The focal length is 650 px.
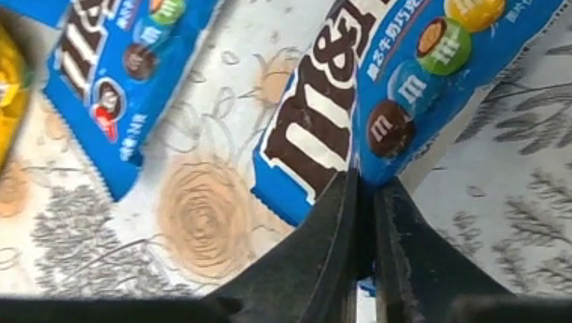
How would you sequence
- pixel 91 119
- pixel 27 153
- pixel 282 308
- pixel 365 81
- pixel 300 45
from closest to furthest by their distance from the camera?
1. pixel 282 308
2. pixel 365 81
3. pixel 300 45
4. pixel 91 119
5. pixel 27 153

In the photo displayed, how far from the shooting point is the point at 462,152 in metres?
0.168

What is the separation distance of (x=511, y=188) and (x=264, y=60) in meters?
0.084

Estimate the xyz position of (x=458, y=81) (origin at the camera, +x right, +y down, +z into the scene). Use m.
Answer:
(0.035, -0.016, 0.127)

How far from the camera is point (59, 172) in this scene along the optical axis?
261 mm

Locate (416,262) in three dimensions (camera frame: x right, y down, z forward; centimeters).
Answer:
(1.8, 1.4, 9.1)

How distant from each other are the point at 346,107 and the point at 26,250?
0.601ft

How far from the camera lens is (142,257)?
0.240m

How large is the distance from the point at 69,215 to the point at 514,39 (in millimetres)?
190

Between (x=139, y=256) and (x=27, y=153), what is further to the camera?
(x=27, y=153)

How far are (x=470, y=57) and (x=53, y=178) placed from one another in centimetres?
18.8

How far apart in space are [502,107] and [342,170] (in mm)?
47

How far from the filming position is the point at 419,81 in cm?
12.8

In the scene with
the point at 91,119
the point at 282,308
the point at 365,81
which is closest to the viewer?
the point at 282,308

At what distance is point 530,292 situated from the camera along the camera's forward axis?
6.34 inches

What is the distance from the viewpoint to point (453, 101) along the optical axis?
12.9 cm

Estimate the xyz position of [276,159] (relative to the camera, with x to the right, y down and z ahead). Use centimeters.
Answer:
(-0.2, -0.1, 16.1)

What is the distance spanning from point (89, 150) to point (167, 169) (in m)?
0.028

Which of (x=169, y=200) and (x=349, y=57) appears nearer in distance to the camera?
(x=349, y=57)

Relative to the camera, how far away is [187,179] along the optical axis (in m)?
0.224

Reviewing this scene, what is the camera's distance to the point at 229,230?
0.216 m

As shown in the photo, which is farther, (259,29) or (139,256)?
(139,256)

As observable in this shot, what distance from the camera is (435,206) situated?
0.174 meters
